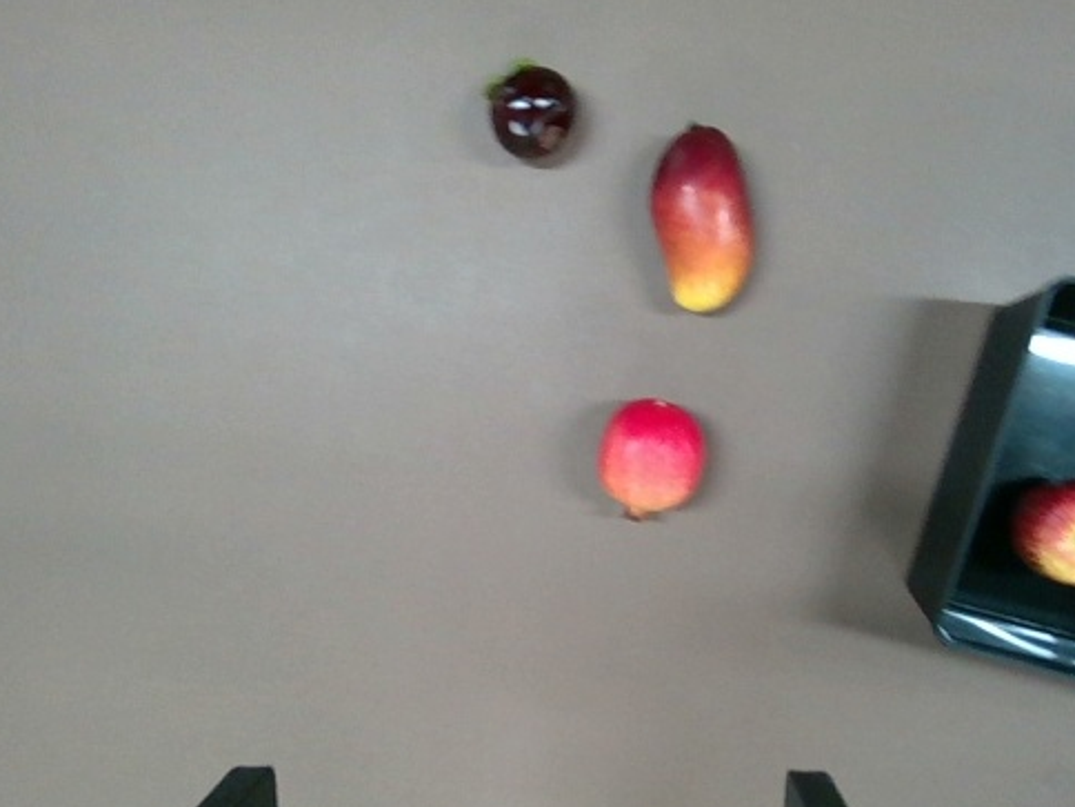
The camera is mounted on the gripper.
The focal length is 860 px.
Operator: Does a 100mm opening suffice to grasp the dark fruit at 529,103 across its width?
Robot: Yep
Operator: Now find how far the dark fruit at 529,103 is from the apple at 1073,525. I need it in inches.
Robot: 18.1
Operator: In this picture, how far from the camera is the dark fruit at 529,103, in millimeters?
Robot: 571
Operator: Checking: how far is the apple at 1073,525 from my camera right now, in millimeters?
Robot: 571
